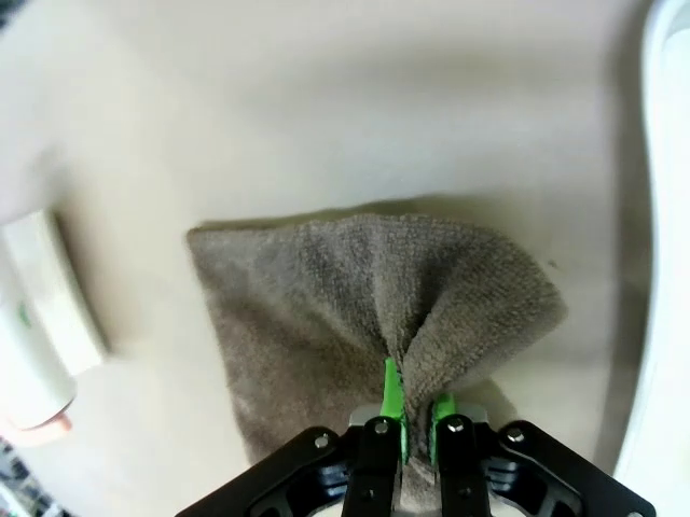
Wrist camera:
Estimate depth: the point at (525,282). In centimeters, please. Depth: 11.4 centimeters.
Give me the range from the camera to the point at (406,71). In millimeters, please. It's 124 millimeters away.
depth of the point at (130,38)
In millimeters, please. It's about 144 millimeters away.
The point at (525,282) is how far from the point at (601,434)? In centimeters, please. About 10.9 centimeters.
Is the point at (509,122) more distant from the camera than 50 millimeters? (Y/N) Y
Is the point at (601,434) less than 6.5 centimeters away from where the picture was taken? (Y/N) N
